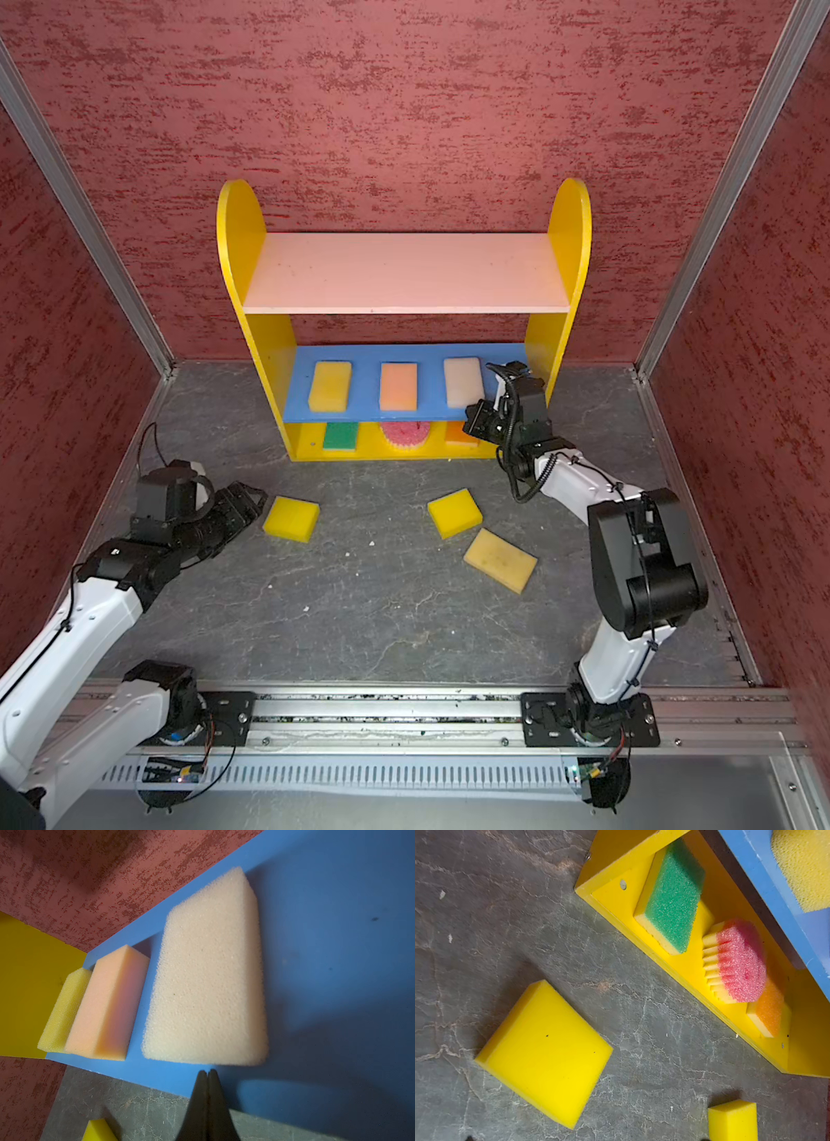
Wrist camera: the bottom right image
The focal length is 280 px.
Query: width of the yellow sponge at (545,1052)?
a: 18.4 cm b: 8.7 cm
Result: b
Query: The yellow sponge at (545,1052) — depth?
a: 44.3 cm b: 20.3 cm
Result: b
